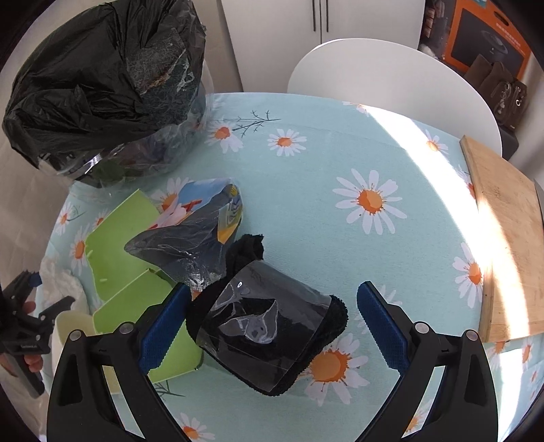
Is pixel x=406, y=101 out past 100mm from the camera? yes
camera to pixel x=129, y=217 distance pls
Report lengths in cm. 15.2cm from the camera.
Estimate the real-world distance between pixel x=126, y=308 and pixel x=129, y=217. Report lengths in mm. Looks like 78mm.
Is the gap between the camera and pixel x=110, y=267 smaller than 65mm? no
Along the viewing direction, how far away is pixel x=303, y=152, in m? Close to 0.193m.
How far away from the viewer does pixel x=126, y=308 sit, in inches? Its depth is about 4.8in.
